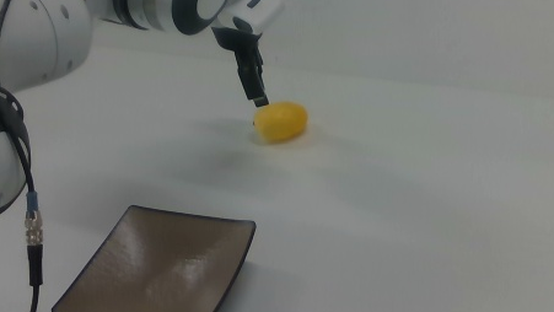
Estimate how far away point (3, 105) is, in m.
0.66
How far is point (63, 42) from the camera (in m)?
0.74
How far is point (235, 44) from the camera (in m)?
1.09
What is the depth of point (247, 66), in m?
1.09
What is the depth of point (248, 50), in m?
1.11
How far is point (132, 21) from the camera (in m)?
0.98
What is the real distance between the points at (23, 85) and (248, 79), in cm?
43.5
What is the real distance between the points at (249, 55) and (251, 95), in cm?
6.0
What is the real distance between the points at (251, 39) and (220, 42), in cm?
4.7
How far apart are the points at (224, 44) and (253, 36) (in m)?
0.05
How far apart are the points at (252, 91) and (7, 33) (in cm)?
49.0
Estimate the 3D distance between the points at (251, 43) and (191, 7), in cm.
18.9
